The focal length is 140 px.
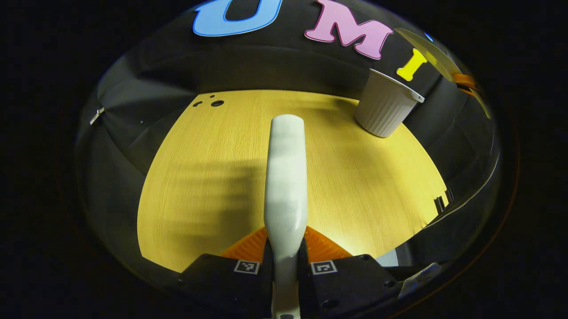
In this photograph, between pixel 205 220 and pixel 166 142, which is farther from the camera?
pixel 166 142

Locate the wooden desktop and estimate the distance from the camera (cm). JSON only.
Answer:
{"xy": [364, 186], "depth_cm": 26.5}

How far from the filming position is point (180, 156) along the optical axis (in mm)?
256

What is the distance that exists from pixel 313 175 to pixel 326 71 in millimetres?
481

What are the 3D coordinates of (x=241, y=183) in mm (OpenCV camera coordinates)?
(-74, 42, 239)

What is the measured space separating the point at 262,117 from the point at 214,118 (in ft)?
0.44

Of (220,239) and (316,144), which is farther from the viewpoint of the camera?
(316,144)

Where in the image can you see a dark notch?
(441, 203)

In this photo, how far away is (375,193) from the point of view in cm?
25.5

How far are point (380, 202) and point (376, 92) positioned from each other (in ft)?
1.09

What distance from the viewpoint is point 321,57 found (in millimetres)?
379

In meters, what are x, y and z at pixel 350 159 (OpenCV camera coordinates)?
(0.157, -0.008, 0.308)

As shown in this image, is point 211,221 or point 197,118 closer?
point 211,221

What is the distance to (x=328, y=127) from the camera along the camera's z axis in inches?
14.80

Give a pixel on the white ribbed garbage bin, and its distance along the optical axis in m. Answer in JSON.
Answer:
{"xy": [385, 108], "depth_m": 0.303}

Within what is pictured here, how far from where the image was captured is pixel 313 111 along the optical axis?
424 millimetres

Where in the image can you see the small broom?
(286,177)

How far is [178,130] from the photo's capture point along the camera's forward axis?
306mm

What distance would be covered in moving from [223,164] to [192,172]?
69mm

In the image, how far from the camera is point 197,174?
236mm

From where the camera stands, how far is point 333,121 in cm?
40.2
